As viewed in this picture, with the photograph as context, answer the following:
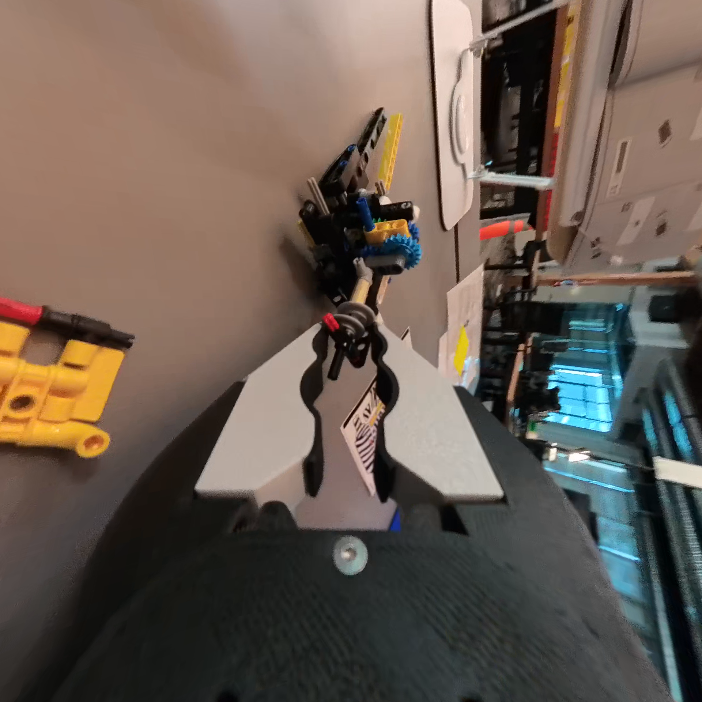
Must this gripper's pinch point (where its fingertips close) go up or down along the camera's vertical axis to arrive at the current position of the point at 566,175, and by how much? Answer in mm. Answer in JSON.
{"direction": "up", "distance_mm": 157}

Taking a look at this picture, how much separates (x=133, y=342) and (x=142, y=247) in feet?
0.114

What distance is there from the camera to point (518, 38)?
1.525 m

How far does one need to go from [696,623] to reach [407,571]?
6297 mm

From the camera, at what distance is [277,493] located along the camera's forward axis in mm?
66

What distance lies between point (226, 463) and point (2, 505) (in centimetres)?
7.5

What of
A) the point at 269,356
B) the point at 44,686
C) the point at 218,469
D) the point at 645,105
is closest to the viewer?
the point at 44,686

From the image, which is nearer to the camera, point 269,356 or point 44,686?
point 44,686

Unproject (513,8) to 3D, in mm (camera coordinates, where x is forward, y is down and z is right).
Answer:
(3007, -3500, 1663)

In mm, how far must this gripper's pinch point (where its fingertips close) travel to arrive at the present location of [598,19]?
303

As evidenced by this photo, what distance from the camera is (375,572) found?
0.048 m

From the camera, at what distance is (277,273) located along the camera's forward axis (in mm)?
161

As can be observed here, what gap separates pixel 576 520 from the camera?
0.193 ft

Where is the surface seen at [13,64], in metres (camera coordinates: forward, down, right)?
(0.077, -0.075, -0.089)

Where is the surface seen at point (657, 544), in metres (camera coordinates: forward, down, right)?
(4.876, 3.205, 5.069)

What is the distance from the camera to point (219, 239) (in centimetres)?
13.1

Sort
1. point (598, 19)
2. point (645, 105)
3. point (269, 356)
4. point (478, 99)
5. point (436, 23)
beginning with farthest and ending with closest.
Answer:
1. point (478, 99)
2. point (436, 23)
3. point (645, 105)
4. point (598, 19)
5. point (269, 356)

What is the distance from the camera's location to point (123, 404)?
0.107m

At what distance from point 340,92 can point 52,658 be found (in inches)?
11.63

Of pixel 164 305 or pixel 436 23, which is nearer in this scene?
pixel 164 305

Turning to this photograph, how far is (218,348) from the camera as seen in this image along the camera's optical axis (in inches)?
5.38

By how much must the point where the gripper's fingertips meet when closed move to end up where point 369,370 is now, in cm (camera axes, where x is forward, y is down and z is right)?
(10.8, 3.2, 1.6)

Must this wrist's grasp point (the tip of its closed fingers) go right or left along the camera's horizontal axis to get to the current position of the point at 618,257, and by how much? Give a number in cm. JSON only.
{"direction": "right", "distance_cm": 30.5}

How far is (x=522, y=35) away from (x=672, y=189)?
77.18 inches

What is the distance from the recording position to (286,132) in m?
0.155

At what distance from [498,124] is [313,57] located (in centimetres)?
222.2

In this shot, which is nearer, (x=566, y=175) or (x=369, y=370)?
(x=369, y=370)
